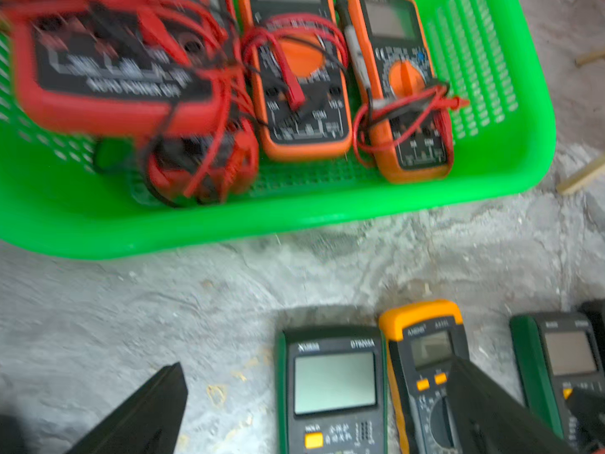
Suppose the yellow multimeter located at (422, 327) is moved to where the green meter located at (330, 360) now sits. Which way does it go in the image, right or left?
Answer:
left
Would sliding the green meter leftward in the image start closing the horizontal gap to the yellow multimeter?
Answer:
no
